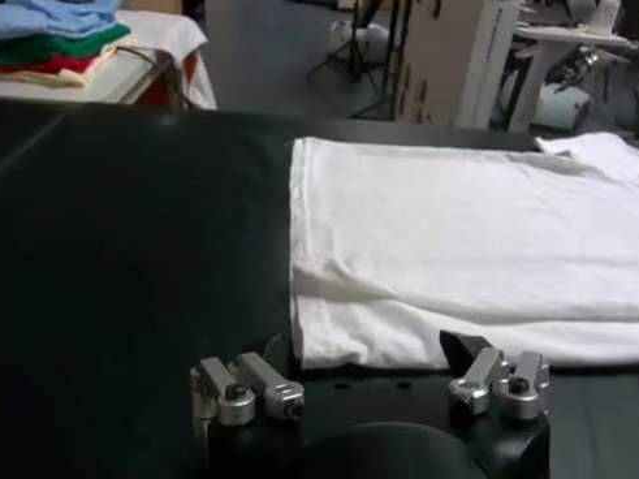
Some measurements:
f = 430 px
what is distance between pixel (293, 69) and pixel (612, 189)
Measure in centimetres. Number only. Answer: 325.8
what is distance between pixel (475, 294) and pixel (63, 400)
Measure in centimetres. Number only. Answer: 29.3
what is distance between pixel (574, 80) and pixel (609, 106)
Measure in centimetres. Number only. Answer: 155.1
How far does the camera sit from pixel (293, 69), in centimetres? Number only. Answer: 343.3
